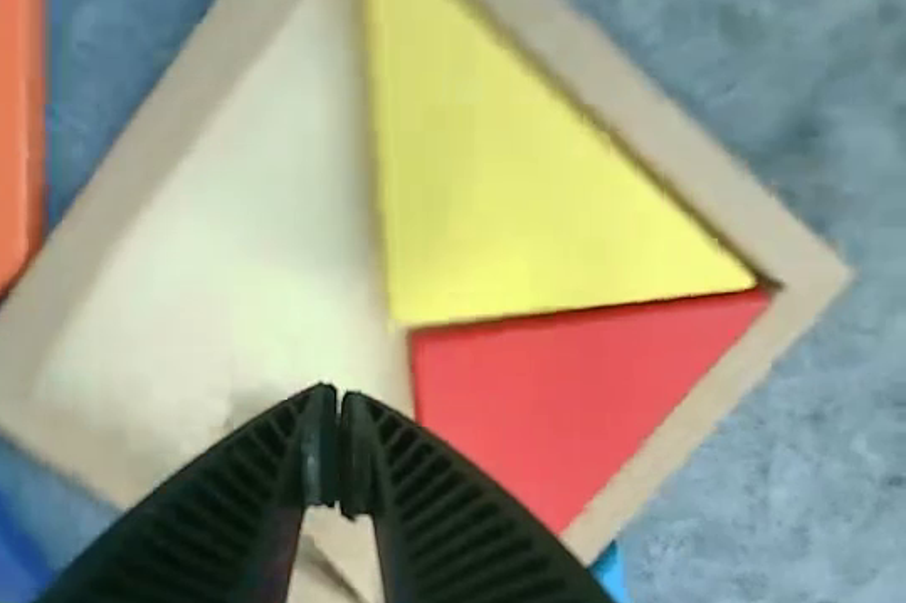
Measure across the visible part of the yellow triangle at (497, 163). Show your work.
Real span ≈ 4.5 cm
Opposite edges: (386, 276), (565, 95)
Span in the image = √((565 − 386)² + (276 − 95)²) = 255 px
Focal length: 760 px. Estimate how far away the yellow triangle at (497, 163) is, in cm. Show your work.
Depth = focal length × real span / span in the image = 760 × 4.5 / 255 = 13.4 cm
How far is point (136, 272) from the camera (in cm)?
14.0
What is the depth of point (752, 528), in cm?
16.4
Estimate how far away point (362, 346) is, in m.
0.149
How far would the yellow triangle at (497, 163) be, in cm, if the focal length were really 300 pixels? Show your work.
Depth = focal length × real span / span in the image = 300 × 4.5 / 255 = 5.3 cm
